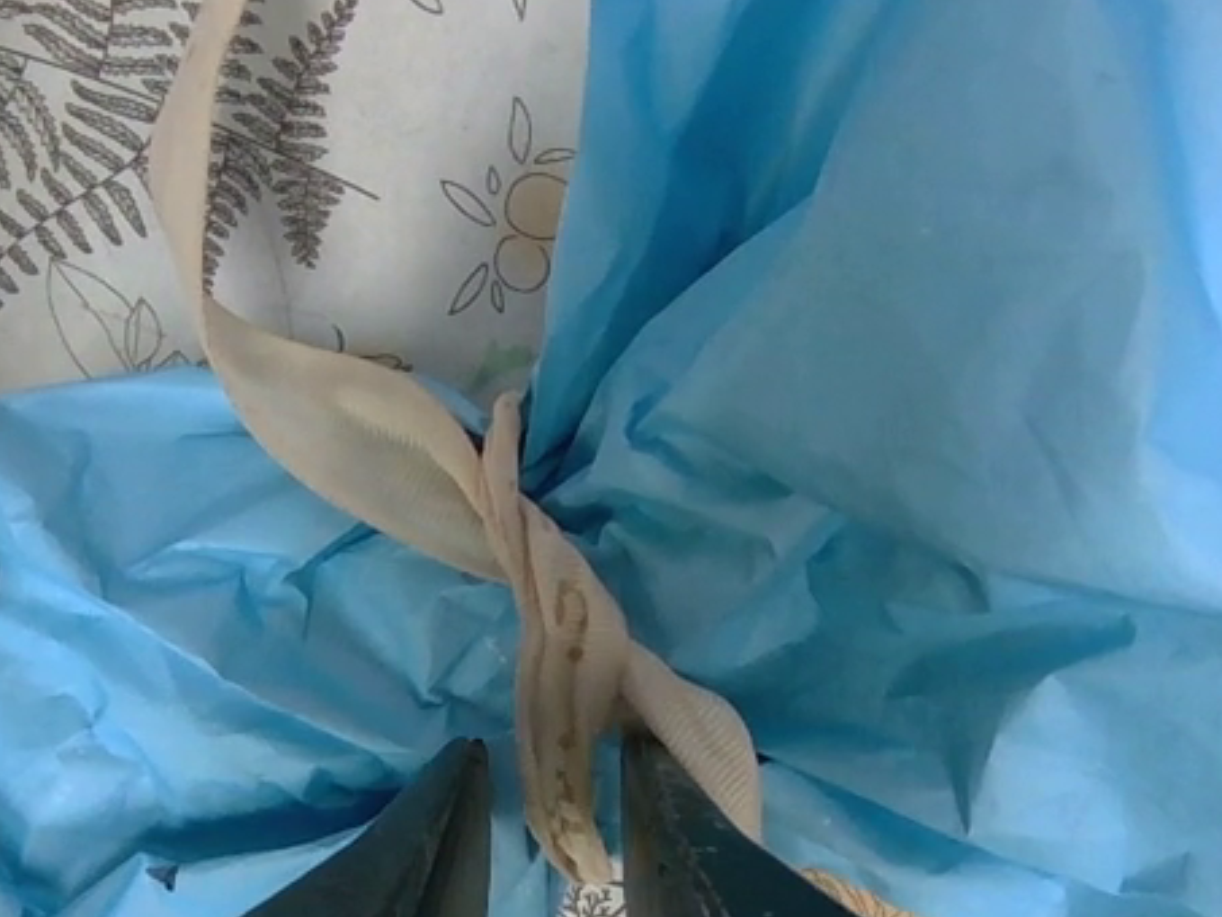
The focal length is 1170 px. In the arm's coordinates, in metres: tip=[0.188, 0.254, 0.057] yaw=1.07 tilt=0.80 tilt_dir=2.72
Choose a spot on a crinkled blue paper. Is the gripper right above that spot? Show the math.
Crinkled blue paper: pixel (1107, 449)
Going straight down, the gripper lands at: (552, 766)
Offset right in the picture ≈ 0.057 m
Offset up in the picture ≈ 0.037 m
Picture right, in the arm's axes = (cos(yaw), sin(yaw)) = (cos(1.07), sin(1.07)) = (0.480, 0.877)
Picture up, in the arm's axes = (-sin(yaw), cos(yaw)) = (-0.877, 0.480)
Move = offset right × picture right + offset up × picture up = 0.057 × (0.480, 0.877) + 0.037 × (-0.877, 0.480) = (-0.005, 0.068) m
New position = tip + move = (0.188, 0.254) + (-0.005, 0.068) = (0.183, 0.322) m
Length of the move = √((-0.005)² + 0.068²) = 0.068 m
Lined up (within 0.02 m)? 0.068 ≥ 0.02, so no
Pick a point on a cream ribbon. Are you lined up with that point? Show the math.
Cream ribbon: pixel (343, 419)
Going straight down, the gripper lands at: (552, 766)
Offset right in the picture ≈ -0.026 m
Offset up in the picture ≈ 0.045 m
Picture right, in the arm's axes = (cos(yaw), sin(yaw)) = (cos(1.07), sin(1.07)) = (0.480, 0.877)
Picture up, in the arm's axes = (-sin(yaw), cos(yaw)) = (-0.877, 0.480)
Move = offset right × picture right + offset up × picture up = -0.026 × (0.480, 0.877) + 0.045 × (-0.877, 0.480) = (-0.052, -0.001) m
New position = tip + move = (0.188, 0.254) + (-0.052, -0.001) = (0.136, 0.253) m
Length of the move = √((-0.052)² + (-0.001)²) = 0.052 m
Lined up (within 0.02 m)? 0.052 ≥ 0.02, so no
